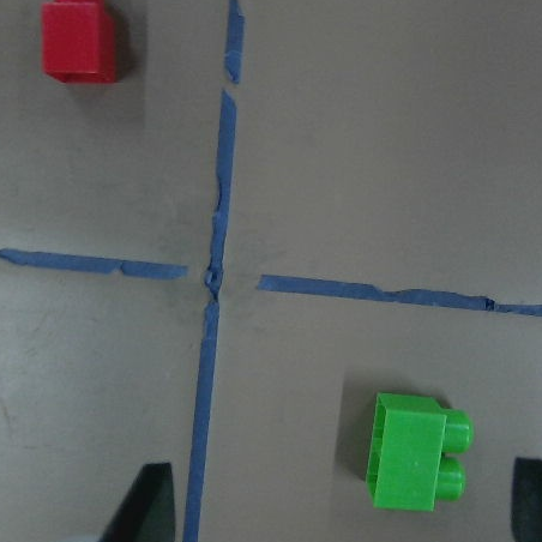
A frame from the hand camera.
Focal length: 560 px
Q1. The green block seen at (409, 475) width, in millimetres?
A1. 55 mm.

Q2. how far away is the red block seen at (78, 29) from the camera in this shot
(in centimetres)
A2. 30.4 cm.

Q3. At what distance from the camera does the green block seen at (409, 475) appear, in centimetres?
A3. 33.9 cm.

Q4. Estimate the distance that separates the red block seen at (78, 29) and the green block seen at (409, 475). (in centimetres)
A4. 31.9 cm.

